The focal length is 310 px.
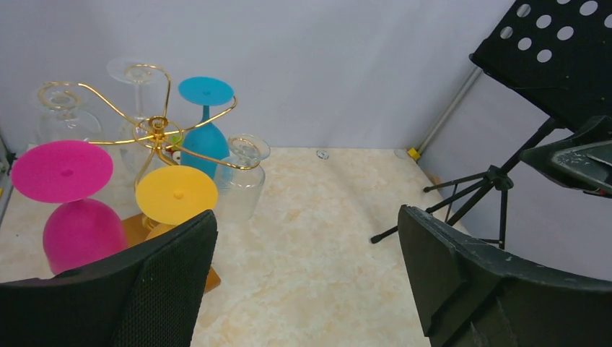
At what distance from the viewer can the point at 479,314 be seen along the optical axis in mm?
80

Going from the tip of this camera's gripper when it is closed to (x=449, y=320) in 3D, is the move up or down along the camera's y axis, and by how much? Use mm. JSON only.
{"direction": "down", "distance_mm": 26}

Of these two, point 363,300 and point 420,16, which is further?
point 420,16

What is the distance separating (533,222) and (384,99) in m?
0.54

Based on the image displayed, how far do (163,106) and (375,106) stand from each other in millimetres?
684

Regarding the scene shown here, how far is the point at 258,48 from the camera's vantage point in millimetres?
710

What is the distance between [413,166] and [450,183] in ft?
0.75

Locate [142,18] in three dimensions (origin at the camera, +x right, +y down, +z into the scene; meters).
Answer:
(-0.322, -0.295, 0.589)

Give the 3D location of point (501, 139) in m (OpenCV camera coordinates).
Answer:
(0.568, -0.102, 0.921)

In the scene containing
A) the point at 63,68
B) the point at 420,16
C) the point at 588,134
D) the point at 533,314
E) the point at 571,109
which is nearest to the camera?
the point at 533,314

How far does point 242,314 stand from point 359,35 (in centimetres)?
67.9

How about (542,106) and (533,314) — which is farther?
(542,106)

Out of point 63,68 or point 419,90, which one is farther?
point 419,90

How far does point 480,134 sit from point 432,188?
0.737 ft

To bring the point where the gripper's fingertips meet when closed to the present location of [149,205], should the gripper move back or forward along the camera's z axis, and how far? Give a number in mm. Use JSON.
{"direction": "forward", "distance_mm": 141}

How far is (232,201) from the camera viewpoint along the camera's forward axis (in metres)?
0.42

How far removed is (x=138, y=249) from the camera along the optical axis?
0.10m

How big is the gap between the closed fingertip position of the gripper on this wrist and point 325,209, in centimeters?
68.5

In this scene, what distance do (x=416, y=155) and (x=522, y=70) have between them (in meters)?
0.58

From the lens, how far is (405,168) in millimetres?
1082

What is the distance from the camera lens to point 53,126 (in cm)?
36.0

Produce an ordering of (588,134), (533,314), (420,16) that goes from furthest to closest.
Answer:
(420,16) → (588,134) → (533,314)

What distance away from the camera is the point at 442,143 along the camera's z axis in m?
1.10

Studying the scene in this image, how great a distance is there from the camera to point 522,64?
1.930 feet

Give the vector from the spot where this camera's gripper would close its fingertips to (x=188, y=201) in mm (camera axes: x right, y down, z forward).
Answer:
(-121, 8, 159)

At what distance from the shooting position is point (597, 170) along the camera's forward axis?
1.129 feet

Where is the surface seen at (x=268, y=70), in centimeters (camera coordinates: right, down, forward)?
(-10.5, -25.0, 75.8)
